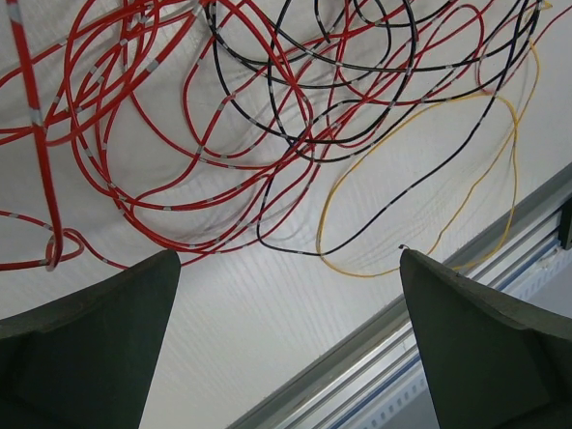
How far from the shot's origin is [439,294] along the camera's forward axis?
0.360ft

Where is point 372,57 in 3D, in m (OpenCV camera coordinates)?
(0.043, -0.080, 0.193)

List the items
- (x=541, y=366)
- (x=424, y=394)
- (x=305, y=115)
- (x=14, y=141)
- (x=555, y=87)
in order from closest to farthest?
1. (x=541, y=366)
2. (x=14, y=141)
3. (x=305, y=115)
4. (x=555, y=87)
5. (x=424, y=394)

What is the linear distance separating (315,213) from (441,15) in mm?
128

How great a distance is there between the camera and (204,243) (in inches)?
7.54

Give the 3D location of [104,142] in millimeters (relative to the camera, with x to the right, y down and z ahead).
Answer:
(-72, -28, 148)

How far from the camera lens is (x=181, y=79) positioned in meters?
0.153

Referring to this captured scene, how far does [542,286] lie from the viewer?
459mm

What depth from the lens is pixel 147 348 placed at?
119mm

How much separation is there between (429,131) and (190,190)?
156mm

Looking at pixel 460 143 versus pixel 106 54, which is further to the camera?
pixel 460 143

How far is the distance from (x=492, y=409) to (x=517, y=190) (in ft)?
0.998

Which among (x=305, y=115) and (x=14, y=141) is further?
(x=305, y=115)

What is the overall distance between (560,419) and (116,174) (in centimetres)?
15.8

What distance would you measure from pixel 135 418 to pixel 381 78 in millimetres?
186

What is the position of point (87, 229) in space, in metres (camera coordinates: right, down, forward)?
(-0.085, 0.006, 0.160)

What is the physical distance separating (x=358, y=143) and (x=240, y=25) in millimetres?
92

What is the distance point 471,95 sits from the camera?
0.807 feet

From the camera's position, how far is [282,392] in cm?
28.6

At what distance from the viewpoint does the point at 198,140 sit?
16.7 centimetres

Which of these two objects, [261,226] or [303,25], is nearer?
[303,25]

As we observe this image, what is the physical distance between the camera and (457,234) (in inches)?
12.31

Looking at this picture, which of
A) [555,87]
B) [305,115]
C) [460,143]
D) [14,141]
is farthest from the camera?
[555,87]
